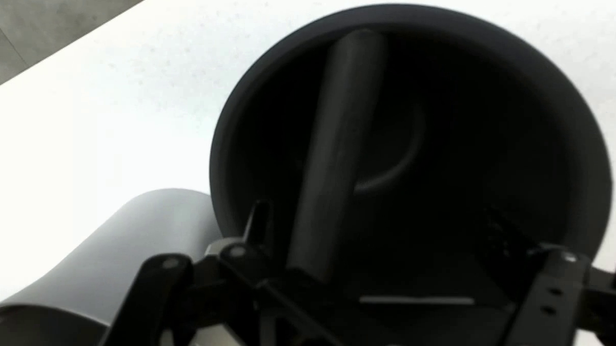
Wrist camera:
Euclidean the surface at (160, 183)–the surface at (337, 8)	21 centimetres
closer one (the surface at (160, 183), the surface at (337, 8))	the surface at (337, 8)
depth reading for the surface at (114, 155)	33 centimetres
